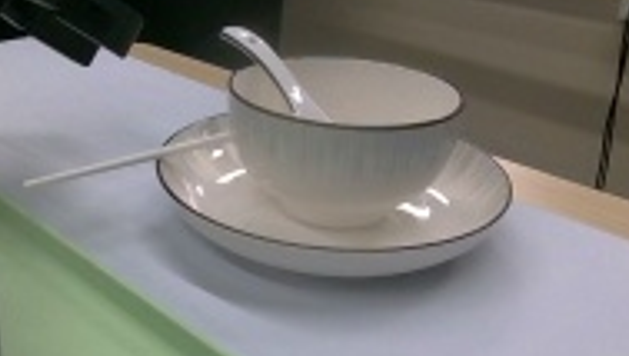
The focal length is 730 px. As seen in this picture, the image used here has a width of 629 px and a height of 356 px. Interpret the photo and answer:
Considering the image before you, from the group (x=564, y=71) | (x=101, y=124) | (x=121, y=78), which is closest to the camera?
(x=101, y=124)

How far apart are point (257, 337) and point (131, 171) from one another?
0.584 ft

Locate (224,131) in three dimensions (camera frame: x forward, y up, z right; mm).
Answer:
(427, 27, -53)

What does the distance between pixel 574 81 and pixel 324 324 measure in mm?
1298

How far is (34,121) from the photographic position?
0.494 metres

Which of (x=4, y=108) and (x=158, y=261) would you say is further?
(x=4, y=108)

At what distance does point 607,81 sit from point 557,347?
125.4 centimetres

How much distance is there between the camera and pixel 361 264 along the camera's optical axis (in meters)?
0.309

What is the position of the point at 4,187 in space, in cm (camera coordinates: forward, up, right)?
(39.5, -0.5, -17.3)

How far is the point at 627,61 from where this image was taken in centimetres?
140.7

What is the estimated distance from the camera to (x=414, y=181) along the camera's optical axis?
0.339 m

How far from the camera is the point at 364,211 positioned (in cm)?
34.4

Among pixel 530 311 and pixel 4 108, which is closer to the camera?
pixel 530 311

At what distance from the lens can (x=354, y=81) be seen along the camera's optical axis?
402mm

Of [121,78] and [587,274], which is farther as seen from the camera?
[121,78]

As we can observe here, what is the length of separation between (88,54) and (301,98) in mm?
122

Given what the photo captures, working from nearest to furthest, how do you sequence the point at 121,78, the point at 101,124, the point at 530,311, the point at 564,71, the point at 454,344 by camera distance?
the point at 454,344
the point at 530,311
the point at 101,124
the point at 121,78
the point at 564,71

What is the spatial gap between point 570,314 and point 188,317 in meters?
0.166

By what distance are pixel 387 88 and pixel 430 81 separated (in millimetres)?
26

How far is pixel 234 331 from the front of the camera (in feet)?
0.953

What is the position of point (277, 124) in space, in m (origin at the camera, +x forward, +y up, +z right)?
(0.315, 0.023, -0.016)

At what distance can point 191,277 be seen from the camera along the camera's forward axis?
32.5 cm

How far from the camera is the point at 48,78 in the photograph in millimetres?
584
